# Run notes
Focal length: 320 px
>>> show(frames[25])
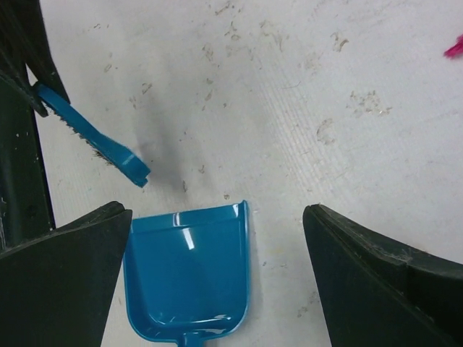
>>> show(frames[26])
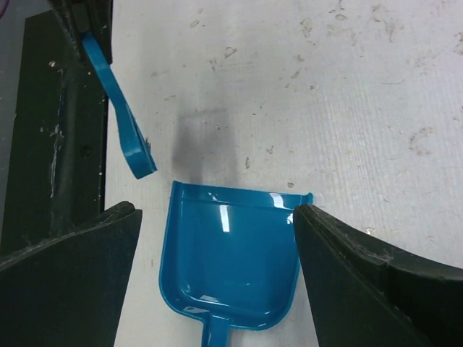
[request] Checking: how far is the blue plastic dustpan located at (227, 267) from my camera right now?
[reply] 10.9 inches
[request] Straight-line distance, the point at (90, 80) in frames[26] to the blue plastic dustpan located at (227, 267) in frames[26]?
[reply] 10.7 inches
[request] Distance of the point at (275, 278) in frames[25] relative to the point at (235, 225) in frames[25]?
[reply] 2.3 inches
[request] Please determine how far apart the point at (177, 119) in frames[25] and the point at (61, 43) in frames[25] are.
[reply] 7.7 inches
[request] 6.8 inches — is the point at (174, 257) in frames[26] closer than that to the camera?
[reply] nope
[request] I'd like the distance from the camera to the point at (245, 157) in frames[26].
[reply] 11.7 inches
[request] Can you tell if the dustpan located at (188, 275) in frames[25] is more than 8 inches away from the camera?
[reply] yep
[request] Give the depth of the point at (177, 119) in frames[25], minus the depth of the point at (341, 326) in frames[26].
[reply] 9.4 inches
